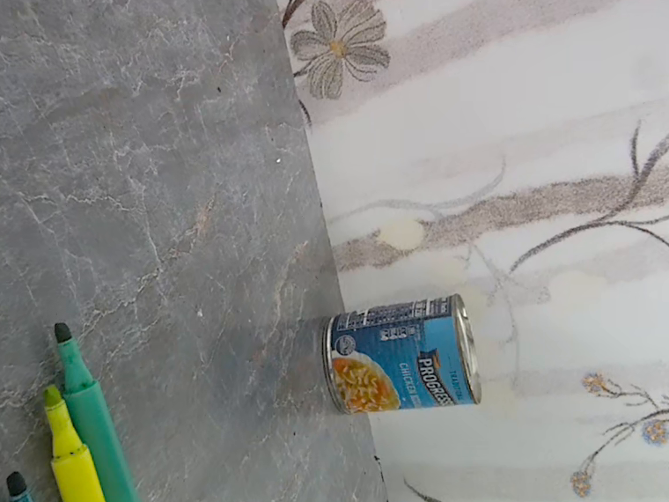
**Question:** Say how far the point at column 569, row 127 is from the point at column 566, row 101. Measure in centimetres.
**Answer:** 2.3 centimetres

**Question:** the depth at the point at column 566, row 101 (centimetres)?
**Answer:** 62.6 centimetres

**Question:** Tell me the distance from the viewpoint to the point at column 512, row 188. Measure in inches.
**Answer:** 25.5 inches

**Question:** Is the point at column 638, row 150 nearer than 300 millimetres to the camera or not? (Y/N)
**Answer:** N

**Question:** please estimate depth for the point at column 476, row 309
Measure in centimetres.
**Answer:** 67.1 centimetres

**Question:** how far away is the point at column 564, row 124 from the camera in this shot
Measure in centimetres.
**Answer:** 62.9 centimetres

